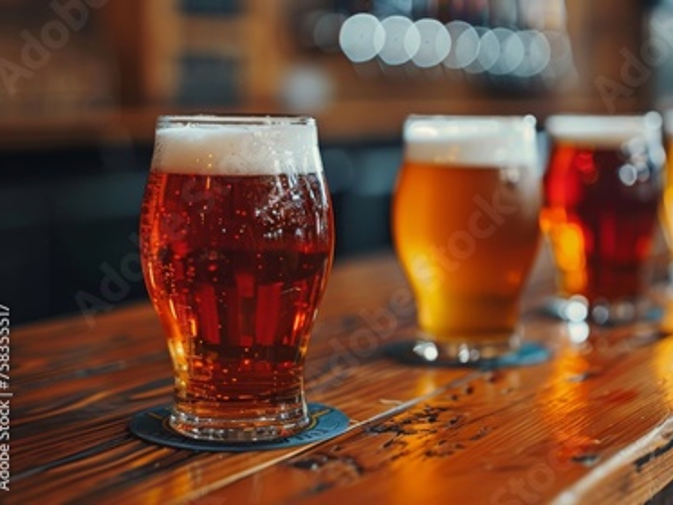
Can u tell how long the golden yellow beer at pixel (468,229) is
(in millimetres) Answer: 133 millimetres
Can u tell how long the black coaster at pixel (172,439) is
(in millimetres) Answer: 96 millimetres
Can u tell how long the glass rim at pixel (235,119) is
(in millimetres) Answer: 72 millimetres
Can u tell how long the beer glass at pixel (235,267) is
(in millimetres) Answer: 142 millimetres
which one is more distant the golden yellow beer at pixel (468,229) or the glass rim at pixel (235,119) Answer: The golden yellow beer
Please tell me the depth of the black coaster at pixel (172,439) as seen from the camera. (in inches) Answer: 34.8 inches
